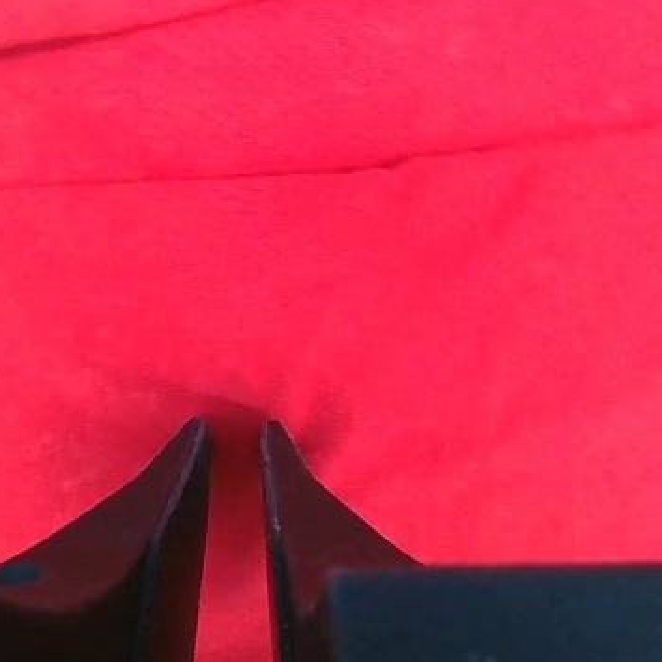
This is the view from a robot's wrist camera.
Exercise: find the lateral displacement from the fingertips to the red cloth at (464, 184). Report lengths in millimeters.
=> right 49
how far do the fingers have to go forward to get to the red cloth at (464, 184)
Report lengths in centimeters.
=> 4
